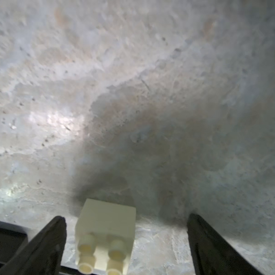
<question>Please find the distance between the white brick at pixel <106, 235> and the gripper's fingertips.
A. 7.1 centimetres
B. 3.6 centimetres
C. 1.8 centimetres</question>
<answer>C. 1.8 centimetres</answer>
